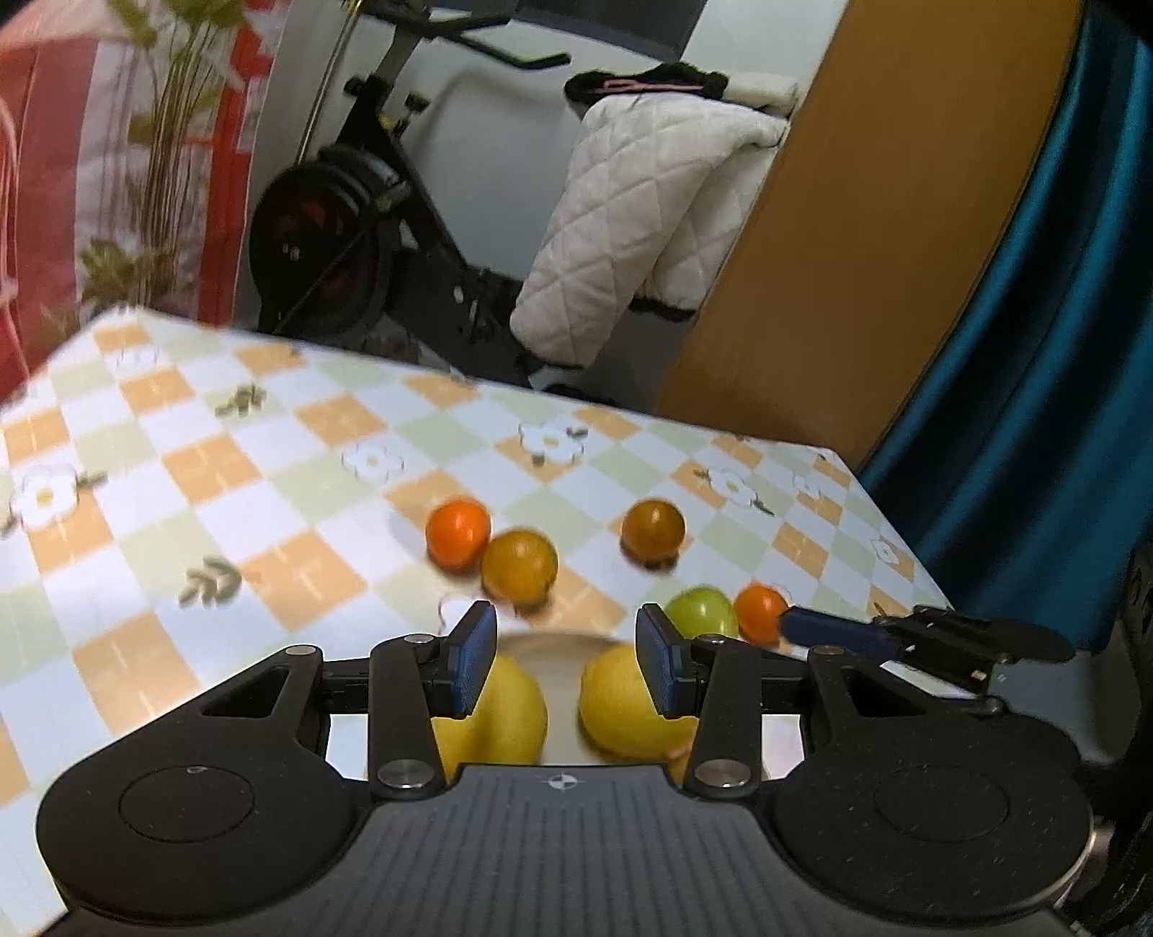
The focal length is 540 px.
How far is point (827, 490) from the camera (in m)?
0.58
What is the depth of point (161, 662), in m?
0.20
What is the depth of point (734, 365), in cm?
69.4
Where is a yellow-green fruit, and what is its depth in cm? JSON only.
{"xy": [622, 720], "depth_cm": 22.5}
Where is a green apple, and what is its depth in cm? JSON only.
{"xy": [702, 610], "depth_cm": 30.2}
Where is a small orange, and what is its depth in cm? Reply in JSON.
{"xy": [458, 528], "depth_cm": 30.0}
